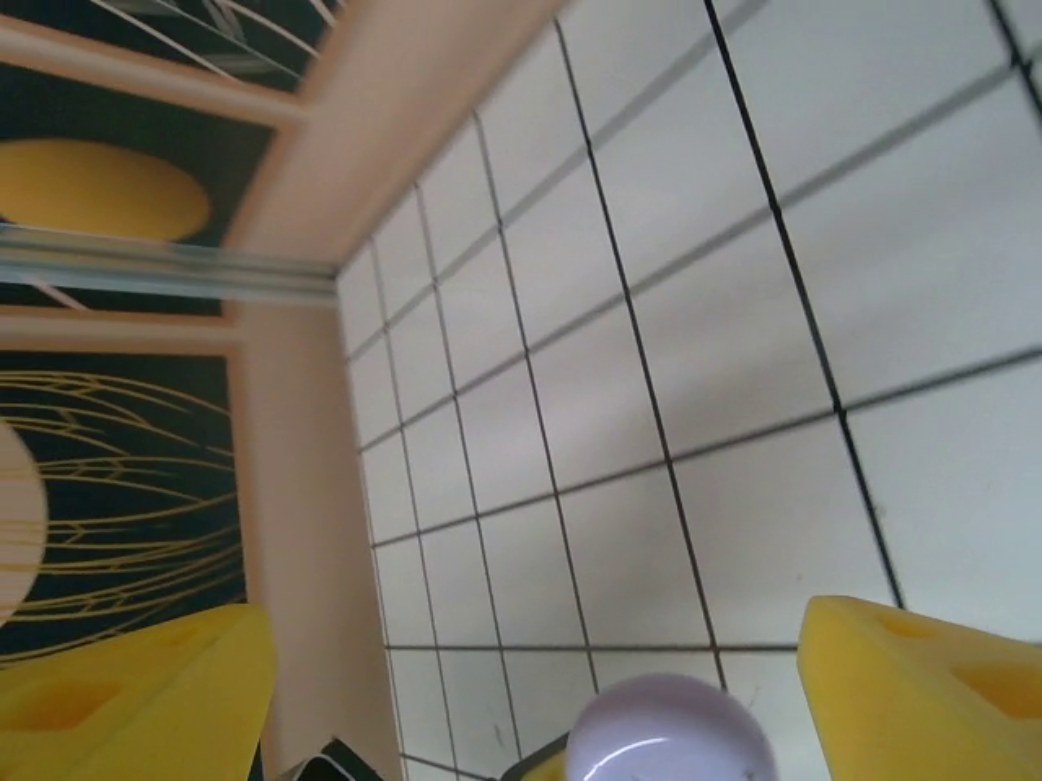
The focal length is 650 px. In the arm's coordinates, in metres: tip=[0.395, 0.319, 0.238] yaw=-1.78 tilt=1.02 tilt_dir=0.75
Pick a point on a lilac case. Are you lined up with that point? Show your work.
Lilac case: pixel (668, 733)
Going straight down, the gripper lands at: (1040, 502)
Gap right in the picture ≈ -0.024 m
Gap up in the picture ≈ -0.040 m
Picture right, in the arm's axes = (cos(yaw), sin(yaw)) = (cos(-1.78), sin(-1.78)) = (-0.208, -0.978)
Picture up, in the arm's axes = (-sin(yaw), cos(yaw)) = (0.978, -0.208)
Move = gap right × picture right + gap up × picture up = -0.024 × (-0.208, -0.978) + (-0.040) × (0.978, -0.208) = (-0.034, 0.032) m
Goal = tip + move = (0.395, 0.319) + (-0.034, 0.032) = (0.361, 0.351) m
Distance to move = √((-0.034)² + 0.032²) = 0.047 m
Lined up (within 0.02 m)? 0.047 ≥ 0.02, so no
